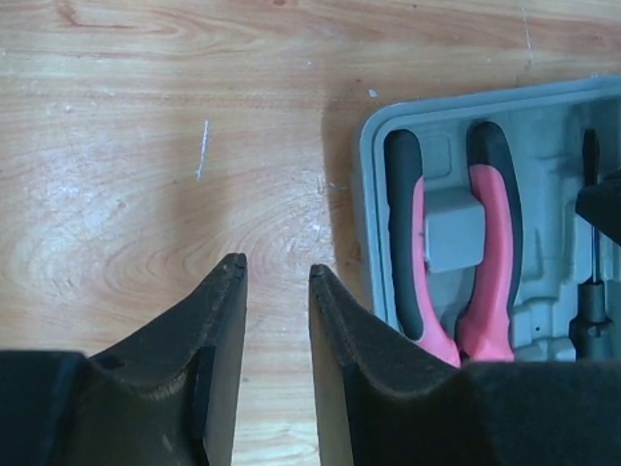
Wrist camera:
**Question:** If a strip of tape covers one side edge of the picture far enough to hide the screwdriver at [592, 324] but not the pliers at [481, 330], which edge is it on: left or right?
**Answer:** Right

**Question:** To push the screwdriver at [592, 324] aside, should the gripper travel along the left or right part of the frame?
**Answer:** Right

